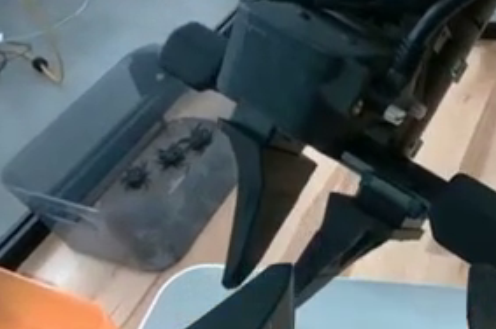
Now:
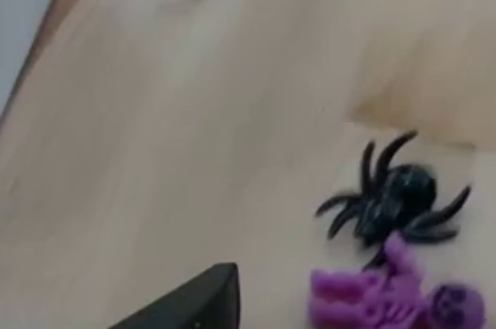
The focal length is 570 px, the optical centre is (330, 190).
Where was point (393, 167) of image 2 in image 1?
out of view
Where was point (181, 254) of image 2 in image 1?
out of view
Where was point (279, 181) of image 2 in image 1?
out of view
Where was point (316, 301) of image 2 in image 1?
out of view
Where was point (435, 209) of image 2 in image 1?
out of view
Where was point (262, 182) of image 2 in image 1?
out of view
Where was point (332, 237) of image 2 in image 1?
out of view
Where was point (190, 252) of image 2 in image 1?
out of view
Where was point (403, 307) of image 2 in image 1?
out of view
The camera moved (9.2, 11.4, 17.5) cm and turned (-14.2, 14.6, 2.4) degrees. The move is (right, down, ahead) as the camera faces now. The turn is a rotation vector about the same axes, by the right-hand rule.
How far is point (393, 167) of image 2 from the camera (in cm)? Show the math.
Match in image 1: out of view, so can't triangulate
Depth ~ 13.1 cm
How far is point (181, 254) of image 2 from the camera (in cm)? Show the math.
Match in image 1: out of view, so can't triangulate
Depth ~ 12.5 cm
